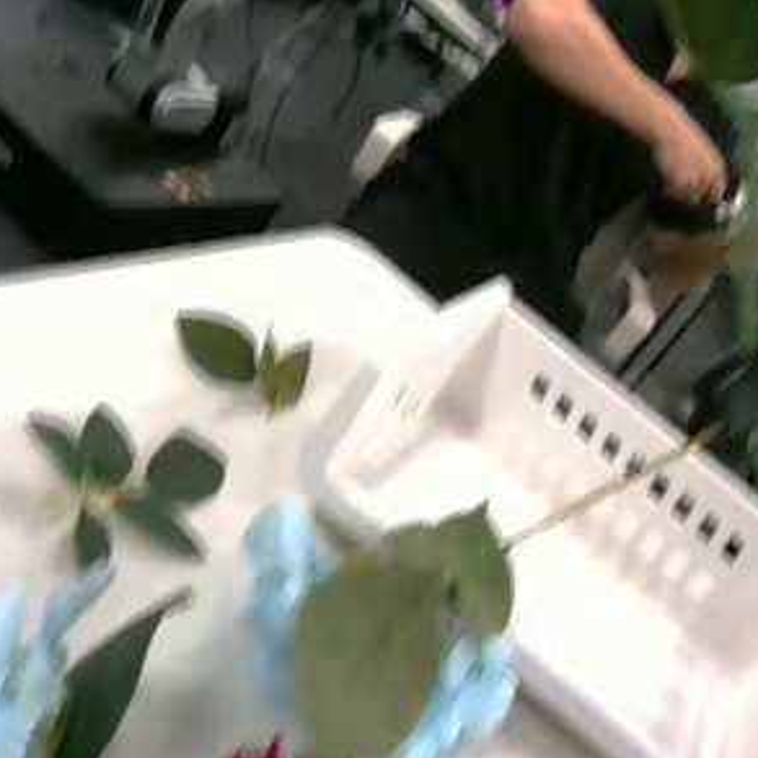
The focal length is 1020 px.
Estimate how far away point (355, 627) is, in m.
0.47
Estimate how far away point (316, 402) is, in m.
0.76
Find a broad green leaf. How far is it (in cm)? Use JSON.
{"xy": [363, 658], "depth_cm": 47.0}
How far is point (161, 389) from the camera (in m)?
0.66
